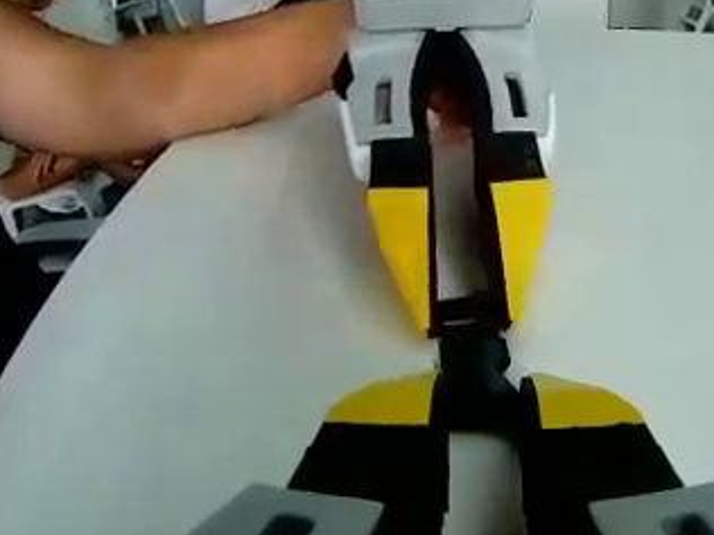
> Tell me the distance between the camera and the point at <118, 267>.
21.6 centimeters.
> distance the point at <105, 269> and the buckle at <466, 330>
17.5 centimeters.
> So which is further, the point at <627, 66> or the buckle at <466, 330>?
The point at <627, 66>.
> Need to know how much deeper the point at <193, 16> is than the point at <138, 118>.
127.3 centimeters.
> Now find how far the point at <527, 222> is from the point at <627, 66>.
38.3 centimeters.
> Compute the depth of the point at <105, 269> in camera coordinates.
21.6 centimeters.
> Which of these two is further from the camera: the point at <527, 222>, the point at <441, 32>?
The point at <441, 32>.
